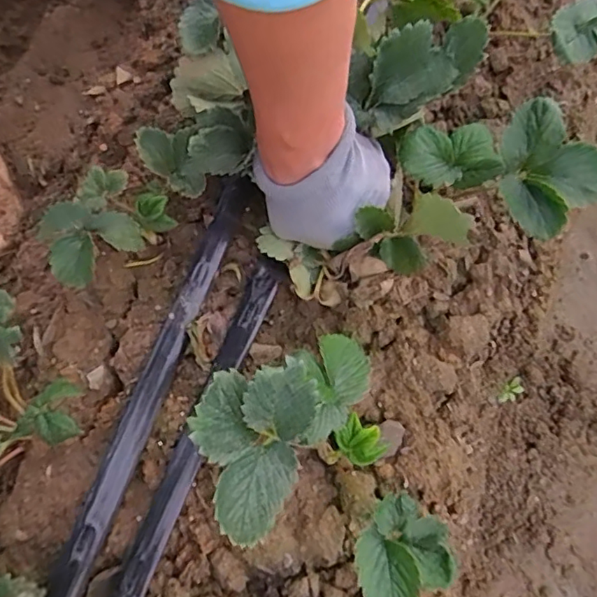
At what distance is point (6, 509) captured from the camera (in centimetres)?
39.1

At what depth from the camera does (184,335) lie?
16.02 inches

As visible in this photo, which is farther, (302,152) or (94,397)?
(94,397)

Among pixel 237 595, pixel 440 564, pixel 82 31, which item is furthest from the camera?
pixel 82 31

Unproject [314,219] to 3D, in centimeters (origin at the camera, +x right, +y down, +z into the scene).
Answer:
(1.1, -5.7, 39.1)

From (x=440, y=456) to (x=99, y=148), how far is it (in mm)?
481

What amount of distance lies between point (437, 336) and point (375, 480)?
0.125 m

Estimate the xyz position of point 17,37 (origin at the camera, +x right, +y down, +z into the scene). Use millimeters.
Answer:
(-477, -443, 918)

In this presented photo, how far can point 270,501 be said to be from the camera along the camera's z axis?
1.012 feet

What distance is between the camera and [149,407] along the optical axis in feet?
1.301

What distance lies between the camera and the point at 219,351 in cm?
41.5

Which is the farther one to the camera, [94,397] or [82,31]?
[82,31]

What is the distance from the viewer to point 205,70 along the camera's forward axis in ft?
1.383

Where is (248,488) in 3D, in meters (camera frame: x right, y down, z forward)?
(-0.028, 0.108, 0.307)

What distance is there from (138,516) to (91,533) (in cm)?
3.4

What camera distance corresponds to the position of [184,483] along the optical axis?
38.6cm

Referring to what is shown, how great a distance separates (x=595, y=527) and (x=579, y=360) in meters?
0.218

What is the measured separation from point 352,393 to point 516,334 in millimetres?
205

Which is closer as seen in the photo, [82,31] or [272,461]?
[272,461]

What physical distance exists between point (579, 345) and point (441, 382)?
0.448m

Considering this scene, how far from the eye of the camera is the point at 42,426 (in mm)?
362

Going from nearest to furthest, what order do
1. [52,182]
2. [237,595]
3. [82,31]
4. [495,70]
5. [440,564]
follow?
[440,564] < [237,595] < [495,70] < [52,182] < [82,31]

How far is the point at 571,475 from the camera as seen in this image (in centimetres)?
70.0
